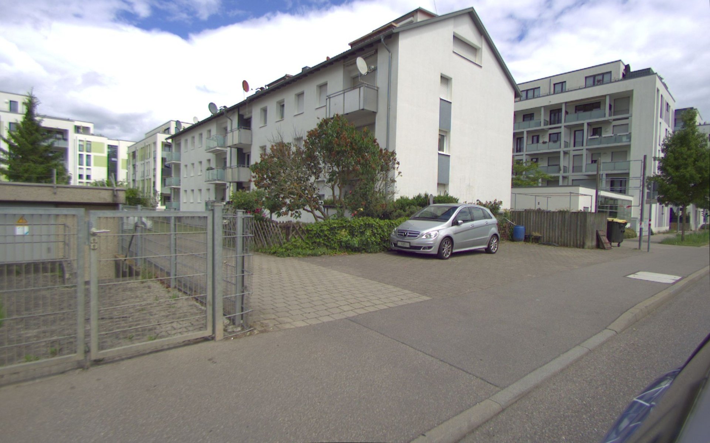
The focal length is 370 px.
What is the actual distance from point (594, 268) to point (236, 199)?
40.6ft

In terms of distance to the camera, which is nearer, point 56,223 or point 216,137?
point 56,223

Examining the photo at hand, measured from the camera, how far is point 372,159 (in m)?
10.5

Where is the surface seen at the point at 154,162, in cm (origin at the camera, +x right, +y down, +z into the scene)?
(-3296, -895, 6178)

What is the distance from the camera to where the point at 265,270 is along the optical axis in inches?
292

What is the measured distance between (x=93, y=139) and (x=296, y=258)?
3575 inches

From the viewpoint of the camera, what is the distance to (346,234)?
10615mm

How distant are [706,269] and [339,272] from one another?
33.7 feet

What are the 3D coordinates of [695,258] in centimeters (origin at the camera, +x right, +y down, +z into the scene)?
(1177, 138, 1253)

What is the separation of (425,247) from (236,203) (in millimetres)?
8441

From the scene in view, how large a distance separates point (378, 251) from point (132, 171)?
7746 cm

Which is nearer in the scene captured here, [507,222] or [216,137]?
[507,222]

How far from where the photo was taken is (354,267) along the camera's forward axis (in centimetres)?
805

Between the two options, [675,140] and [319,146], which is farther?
[675,140]

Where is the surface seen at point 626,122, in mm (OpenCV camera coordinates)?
(30296, -10067, 40308)

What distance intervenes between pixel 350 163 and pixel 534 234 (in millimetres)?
10897

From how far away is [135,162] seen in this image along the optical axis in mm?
70017

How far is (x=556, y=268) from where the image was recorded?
924cm

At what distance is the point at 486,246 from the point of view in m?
11.8

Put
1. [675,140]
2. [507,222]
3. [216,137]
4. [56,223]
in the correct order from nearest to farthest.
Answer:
[56,223] < [507,222] < [675,140] < [216,137]

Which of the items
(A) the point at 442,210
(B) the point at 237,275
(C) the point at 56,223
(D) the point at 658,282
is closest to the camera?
(B) the point at 237,275

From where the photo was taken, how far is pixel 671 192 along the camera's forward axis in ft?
78.8

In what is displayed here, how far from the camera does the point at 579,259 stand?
36.8 ft
